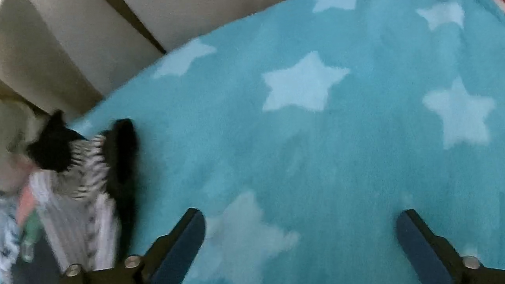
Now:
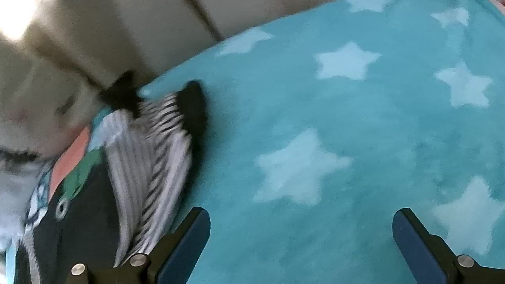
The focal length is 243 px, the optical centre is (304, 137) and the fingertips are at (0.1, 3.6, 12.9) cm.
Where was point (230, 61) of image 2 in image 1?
[163, 89]
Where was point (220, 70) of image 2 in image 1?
[150, 103]
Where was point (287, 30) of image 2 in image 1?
[234, 41]
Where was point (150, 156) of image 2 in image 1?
[82, 216]
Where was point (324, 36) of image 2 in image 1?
[278, 46]
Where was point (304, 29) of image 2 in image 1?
[254, 37]
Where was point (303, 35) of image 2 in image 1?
[252, 46]
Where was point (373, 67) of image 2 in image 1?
[339, 90]
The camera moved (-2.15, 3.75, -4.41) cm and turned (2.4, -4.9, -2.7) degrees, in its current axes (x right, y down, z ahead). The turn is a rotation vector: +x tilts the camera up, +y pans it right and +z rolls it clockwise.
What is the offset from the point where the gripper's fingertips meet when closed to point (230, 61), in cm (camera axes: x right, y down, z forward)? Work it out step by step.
Match in image 1: (163, 89)
Lens distortion: too large to triangulate
Depth: about 21.9 cm
Right of the camera: about -7.1 cm
Down from the camera: about -7.4 cm
From the fingertips = (right, down, depth) - fingertips = (-7.1, -7.4, 21.9) - (0.1, 3.6, 12.9) = (-7.2, -11.0, 9.0) cm
If I closed now, would that point be between the fingertips? no
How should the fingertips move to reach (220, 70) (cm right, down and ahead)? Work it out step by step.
Match in image 1: (150, 103)
Lens distortion: too large to triangulate
Depth: about 21.3 cm
Right of the camera: about -7.9 cm
Down from the camera: about -6.3 cm
From the fingertips = (right, down, depth) - fingertips = (-7.9, -6.3, 21.3) - (0.1, 3.6, 12.9) = (-8.0, -9.9, 8.4) cm
If I closed now, would that point be between the fingertips? no
